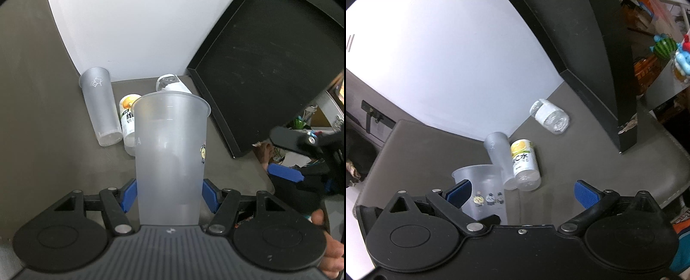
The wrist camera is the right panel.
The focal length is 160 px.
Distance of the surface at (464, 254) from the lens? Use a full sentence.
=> The distance between the camera and the surface at (464, 254) comes out to 4.4 cm.
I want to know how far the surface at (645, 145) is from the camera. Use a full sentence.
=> Measured from the camera, the surface at (645, 145) is 21.3 cm away.
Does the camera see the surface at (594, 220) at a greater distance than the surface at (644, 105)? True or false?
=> False
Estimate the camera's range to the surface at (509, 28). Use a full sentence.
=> The estimated depth of the surface at (509, 28) from the camera is 34.5 cm.
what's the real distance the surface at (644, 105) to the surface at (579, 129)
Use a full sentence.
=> The distance separating the surface at (644, 105) and the surface at (579, 129) is roughly 16.1 cm.
